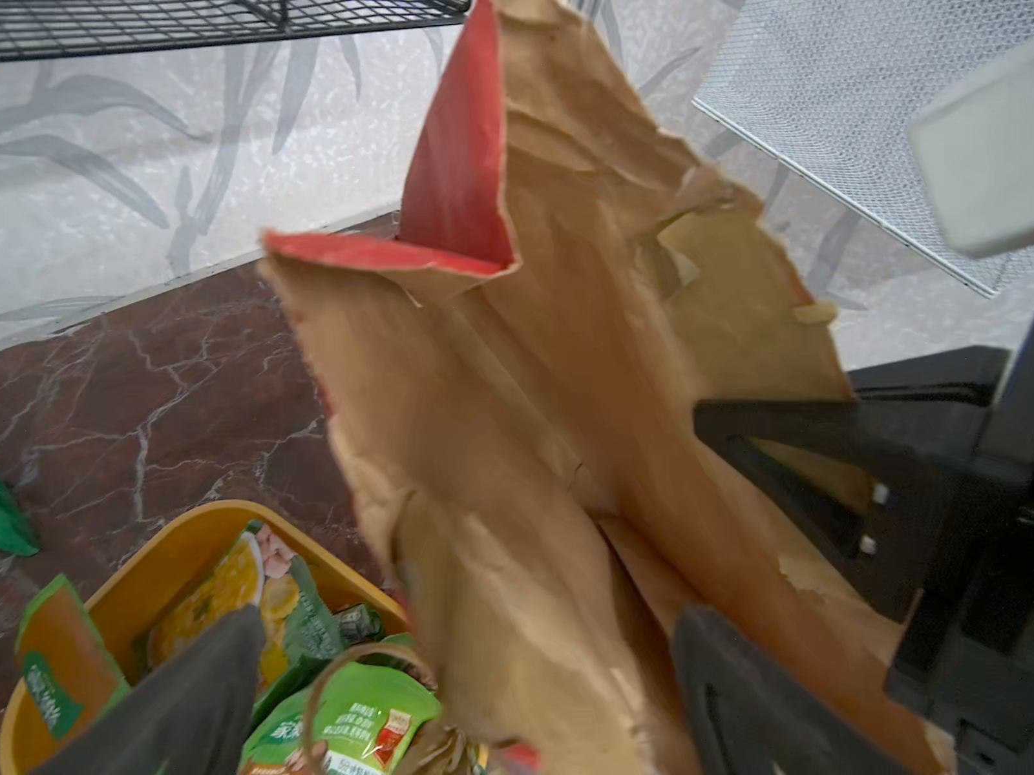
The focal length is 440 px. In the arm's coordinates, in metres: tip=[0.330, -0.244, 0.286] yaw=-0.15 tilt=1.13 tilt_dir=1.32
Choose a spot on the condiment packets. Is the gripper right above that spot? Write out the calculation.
Condiment packets: at (357, 717)
Where the gripper would land: (396, 697)
Error right in the image ≈ -0.021 m
Error up in the image ≈ -0.009 m
Image right, in the arm's axes = (cos(yaw), sin(yaw)) = (cos(-0.15), sin(-0.15)) = (0.989, -0.149)
Image up, in the arm's axes = (-sin(yaw), cos(yaw)) = (0.149, 0.989)
Move = error right × image right + error up × image up = -0.021 × (0.989, -0.149) + (-0.009) × (0.149, 0.989) = (-0.022, -0.006) m
New position = tip + move = (0.330, -0.244) + (-0.022, -0.006) = (0.308, -0.250) m
Length of the move = √((-0.022)² + (-0.006)²) = 0.023 m
Lined up (within 0.02 m)? 0.023 ≥ 0.02, so no
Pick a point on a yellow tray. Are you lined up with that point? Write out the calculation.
Yellow tray: at (165, 571)
Where the gripper would land: (396, 697)
Error right in the image ≈ -0.158 m
Error up in the image ≈ 0.066 m
Image right, in the arm's axes = (cos(yaw), sin(yaw)) = (cos(-0.15), sin(-0.15)) = (0.989, -0.149)
Image up, in the arm's axes = (-sin(yaw), cos(yaw)) = (0.149, 0.989)
Move = error right × image right + error up × image up = -0.158 × (0.989, -0.149) + 0.066 × (0.149, 0.989) = (-0.146, 0.089) m
New position = tip + move = (0.330, -0.244) + (-0.146, 0.089) = (0.184, -0.155) m
Length of the move = √((-0.146)² + 0.089²) = 0.171 m
Lined up (within 0.02 m)? 0.171 ≥ 0.02, so no
